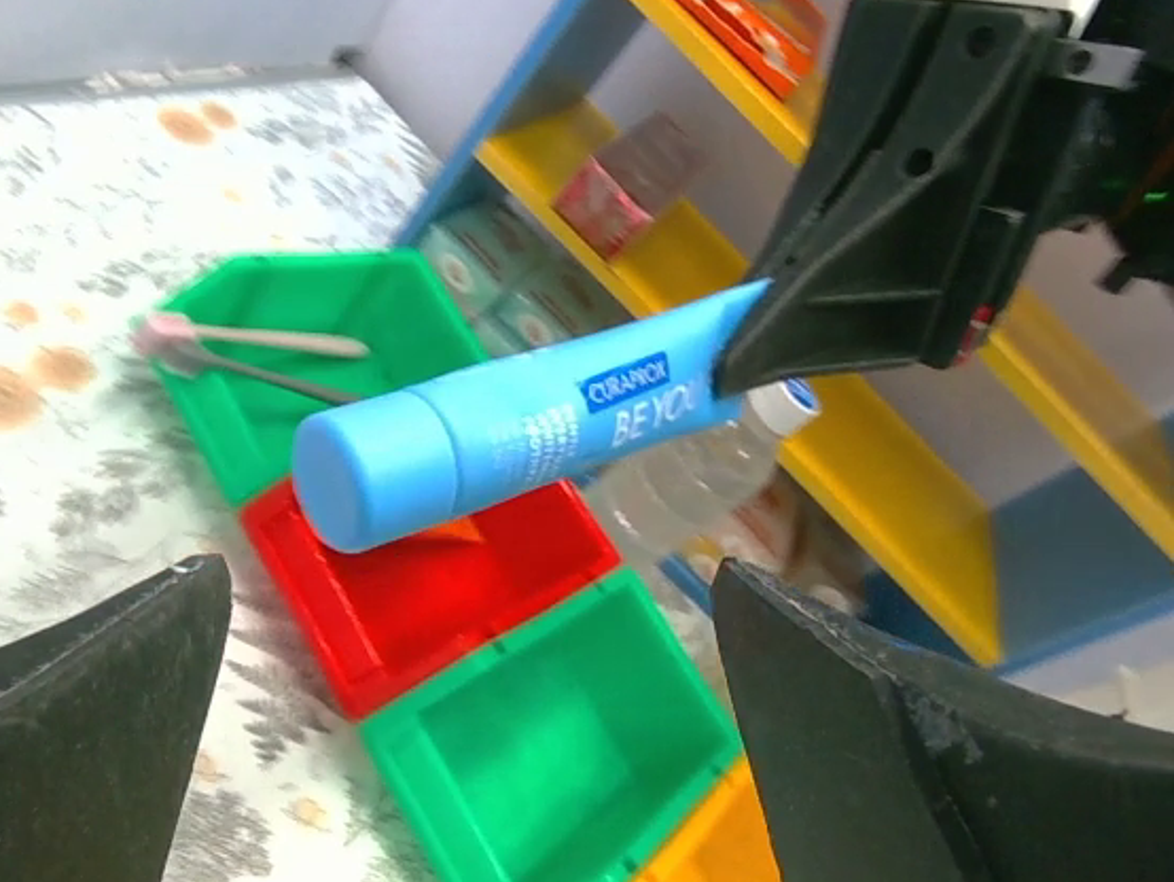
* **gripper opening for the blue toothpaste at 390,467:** 0.029 metres
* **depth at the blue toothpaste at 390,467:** 0.156 metres
